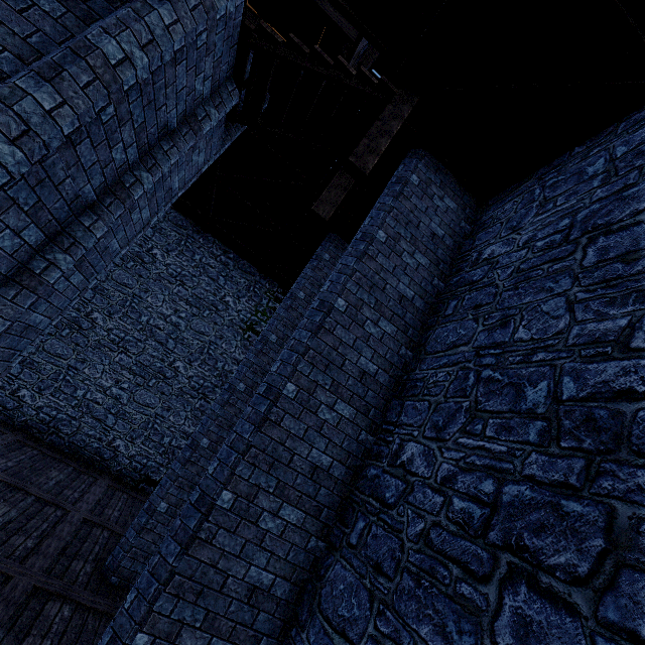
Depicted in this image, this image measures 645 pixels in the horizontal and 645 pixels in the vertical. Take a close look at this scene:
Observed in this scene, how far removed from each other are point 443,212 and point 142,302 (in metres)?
11.9

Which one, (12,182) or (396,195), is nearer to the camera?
(12,182)

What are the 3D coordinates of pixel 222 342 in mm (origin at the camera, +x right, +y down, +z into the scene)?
(-4375, 857, 14070)

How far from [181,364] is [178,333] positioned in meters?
1.31

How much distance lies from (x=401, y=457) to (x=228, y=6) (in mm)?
5759

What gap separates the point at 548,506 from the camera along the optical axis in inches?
96.1

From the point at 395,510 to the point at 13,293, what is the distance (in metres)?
4.84

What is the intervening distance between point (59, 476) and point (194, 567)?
8.69 metres

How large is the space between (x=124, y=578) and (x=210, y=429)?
319 cm

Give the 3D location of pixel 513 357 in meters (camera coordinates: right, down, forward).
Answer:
(2.12, 0.39, 3.58)

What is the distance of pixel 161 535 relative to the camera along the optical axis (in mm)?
6938

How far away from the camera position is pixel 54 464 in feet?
32.8

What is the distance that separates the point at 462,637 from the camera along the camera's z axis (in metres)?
2.39

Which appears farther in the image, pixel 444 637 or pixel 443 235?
pixel 443 235

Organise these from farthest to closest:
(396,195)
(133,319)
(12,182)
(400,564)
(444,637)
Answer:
(133,319) → (396,195) → (400,564) → (12,182) → (444,637)

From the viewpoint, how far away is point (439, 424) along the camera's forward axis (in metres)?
3.88

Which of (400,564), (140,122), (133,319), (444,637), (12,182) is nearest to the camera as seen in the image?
(444,637)

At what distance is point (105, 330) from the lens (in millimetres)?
12445

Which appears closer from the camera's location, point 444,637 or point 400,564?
point 444,637

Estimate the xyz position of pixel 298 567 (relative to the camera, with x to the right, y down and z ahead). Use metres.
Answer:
(-0.30, 3.09, 4.07)

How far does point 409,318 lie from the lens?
543 centimetres

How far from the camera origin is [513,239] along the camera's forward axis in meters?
4.96

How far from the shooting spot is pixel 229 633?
144 inches
